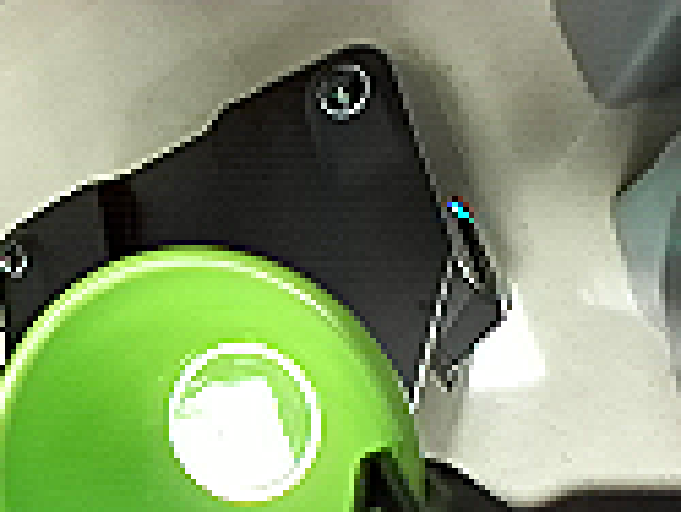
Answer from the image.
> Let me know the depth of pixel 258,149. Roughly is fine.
53 cm
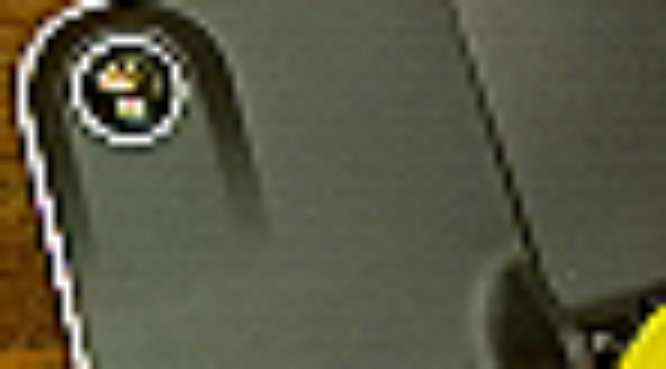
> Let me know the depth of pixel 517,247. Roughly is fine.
41 cm
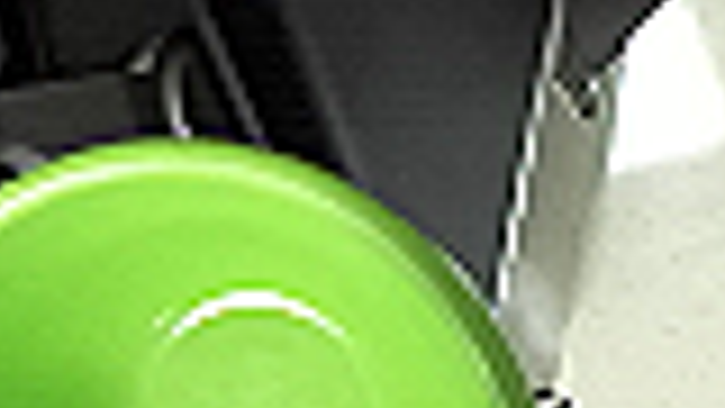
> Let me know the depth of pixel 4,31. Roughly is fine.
59 cm
